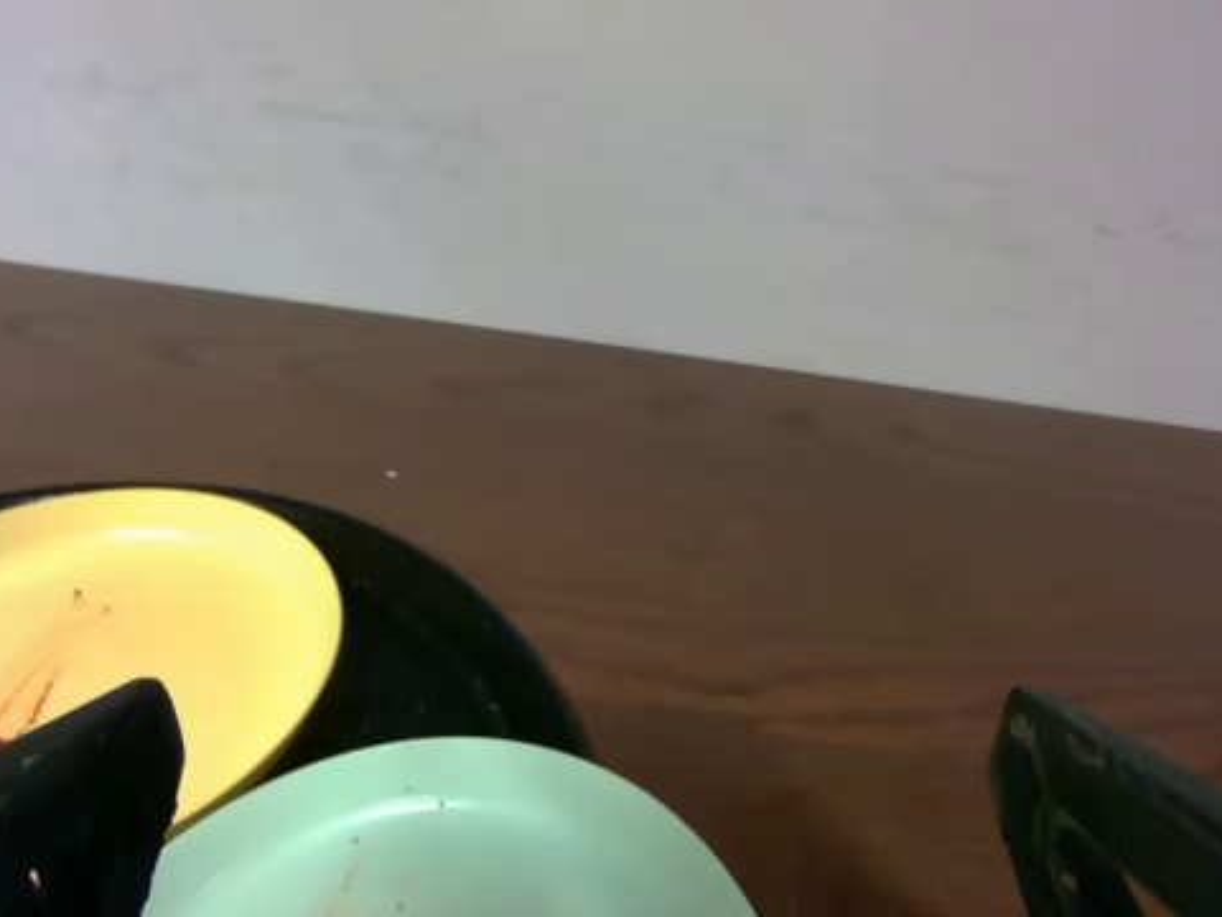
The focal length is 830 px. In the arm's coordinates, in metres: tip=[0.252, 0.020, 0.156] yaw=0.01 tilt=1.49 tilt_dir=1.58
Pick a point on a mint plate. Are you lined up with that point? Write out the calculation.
Mint plate: pixel (459, 841)
Going straight down, the gripper lands: below the image
Offset right in the image ≈ -0.027 m
Offset up in the image ≈ 0.094 m
Image right, in the arm's axes = (cos(yaw), sin(yaw)) = (cos(0.01), sin(0.01)) = (1.000, 0.010)
Image up, in the arm's axes = (-sin(yaw), cos(yaw)) = (-0.010, 1.000)
Move = offset right * image right + offset up * image up = -0.027 * (1.000, 0.010) + 0.094 * (-0.010, 1.000) = (-0.028, 0.094) m
Goal = tip + move = (0.252, 0.020) + (-0.028, 0.094) = (0.224, 0.114) m
Length of the move = sqrt((-0.028)^2 + 0.094^2) = 0.098 m
Lined up (within 0.02 m)? 0.098 >= 0.02, so no
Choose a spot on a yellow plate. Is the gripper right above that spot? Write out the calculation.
Yellow plate: pixel (49, 635)
Going straight down, the gripper lands: below the image
Offset right in the image ≈ -0.193 m
Offset up in the image ≈ 0.171 m
Image right, in the arm's axes = (cos(yaw), sin(yaw)) = (cos(0.01), sin(0.01)) = (1.000, 0.010)
Image up, in the arm's axes = (-sin(yaw), cos(yaw)) = (-0.010, 1.000)
Move = offset right * image right + offset up * image up = -0.193 * (1.000, 0.010) + 0.171 * (-0.010, 1.000) = (-0.195, 0.169) m
Goal = tip + move = (0.252, 0.020) + (-0.195, 0.169) = (0.057, 0.189) m
Length of the move = sqrt((-0.195)^2 + 0.169^2) = 0.258 m
Lined up (within 0.02 m)? 0.258 >= 0.02, so no
